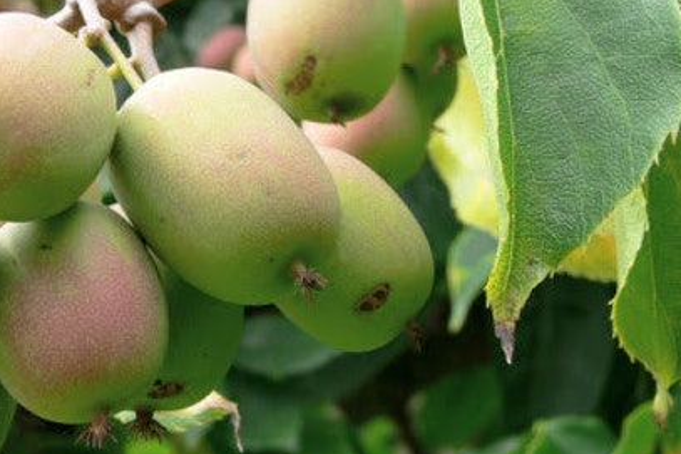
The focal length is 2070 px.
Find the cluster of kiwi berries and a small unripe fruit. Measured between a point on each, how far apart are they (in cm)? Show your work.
Cluster of kiwi berries: pixel (84, 267), depth ≈ 25.0 cm
Small unripe fruit: pixel (72, 314), depth ≈ 24.7 cm
Gap across the image ≈ 0.6 cm
Depth gap = 25.0 - 24.7 = 0.3 cm
Total distance = √(gap across the image² + depth gap²) = √(0.6² + 0.3²) = 0.7 cm
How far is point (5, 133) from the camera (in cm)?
24.6
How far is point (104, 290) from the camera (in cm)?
24.9
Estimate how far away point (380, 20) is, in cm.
28.3
